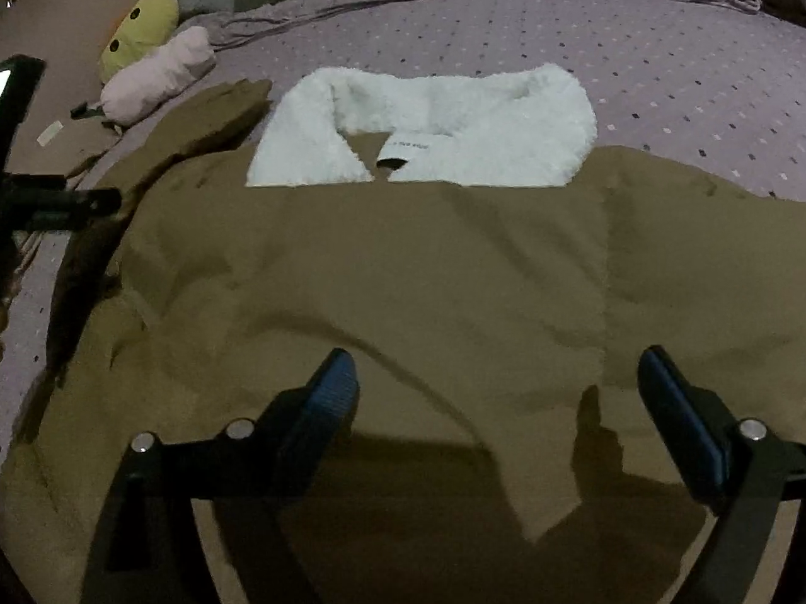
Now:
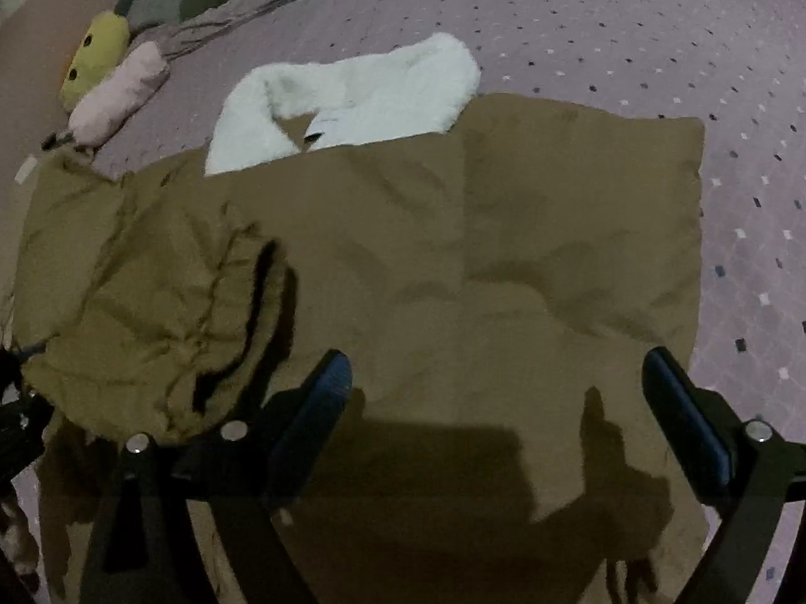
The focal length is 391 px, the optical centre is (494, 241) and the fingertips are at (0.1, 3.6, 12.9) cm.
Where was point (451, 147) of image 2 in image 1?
[590, 208]
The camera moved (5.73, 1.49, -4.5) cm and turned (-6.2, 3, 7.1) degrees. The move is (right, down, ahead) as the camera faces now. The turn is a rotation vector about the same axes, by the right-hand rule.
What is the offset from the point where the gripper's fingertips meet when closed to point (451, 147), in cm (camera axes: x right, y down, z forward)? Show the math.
In image 1: (590, 208)
Lens distortion: small
Without the rotation = (590, 208) rotated by (6.2, -3, -7.1) degrees = (563, 155)
Shift in x = 563 - 451 = 112 px
Pixels from centre = 563 - 494 = 69 px
Depth = (focal length × move right - pixels from centre × move ahead) / shift = (391 × 5.73 - 69 × (-4.5)) / 112 = (2240.43 - (-310.5)) / 112 = 2550.93 / 112 = 22.8 cm
Right of the camera ≈ -2.6 cm
Down from the camera ≈ -5.7 cm
Offset = (right, down, depth) - fingertips = (-2.6, -5.7, 22.8) - (0.1, 3.6, 12.9) = (-2.7, -9.3, 9.9) cm
Between the fingers? no
